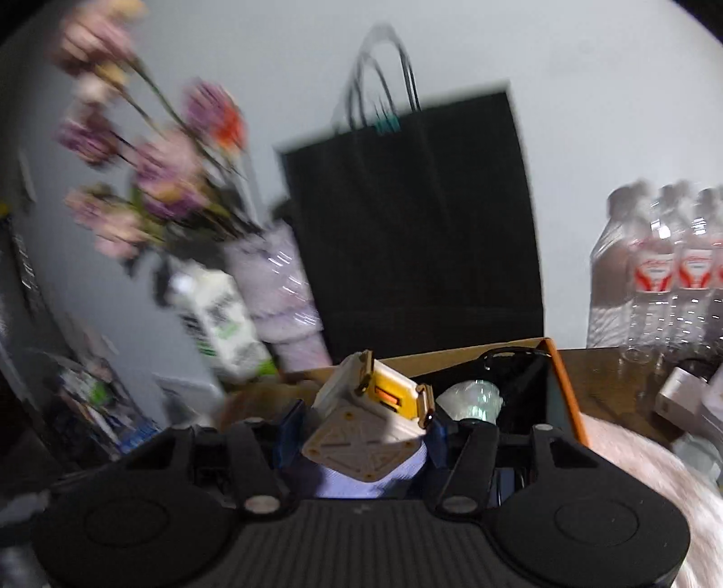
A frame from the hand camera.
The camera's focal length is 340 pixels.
<question>What is the depth value of the orange-rimmed cardboard box at [561, 385] in mm?</question>
<answer>Approx. 226mm</answer>
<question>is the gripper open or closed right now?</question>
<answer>Open, jaws apart</answer>
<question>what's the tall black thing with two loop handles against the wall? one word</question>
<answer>Bag</answer>
<question>How much is the distance from the point at [522, 286] to the spot at [375, 416] in mm?</question>
<answer>Approx. 226mm</answer>
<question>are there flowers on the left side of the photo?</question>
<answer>Yes, there are pink and purple flowers on the left.</answer>
<question>Can you tell how far the spot at [375, 416] is from the camera in mm?</question>
<answer>Approx. 111mm</answer>
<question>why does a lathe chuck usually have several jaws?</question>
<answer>Several jaws hold the workpiece securely and help keep it centered while it spins.</answer>
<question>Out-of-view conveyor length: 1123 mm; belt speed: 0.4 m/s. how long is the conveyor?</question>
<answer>1123 mm</answer>
